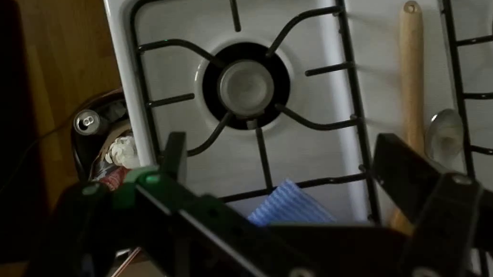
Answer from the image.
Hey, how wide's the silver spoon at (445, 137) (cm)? 4.2 cm.
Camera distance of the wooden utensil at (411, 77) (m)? 0.366 m.
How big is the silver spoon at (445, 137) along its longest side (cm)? 6.2 cm.
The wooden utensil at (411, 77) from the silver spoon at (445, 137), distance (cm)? 7.4 cm.
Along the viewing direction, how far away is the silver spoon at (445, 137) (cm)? 37.2 cm.
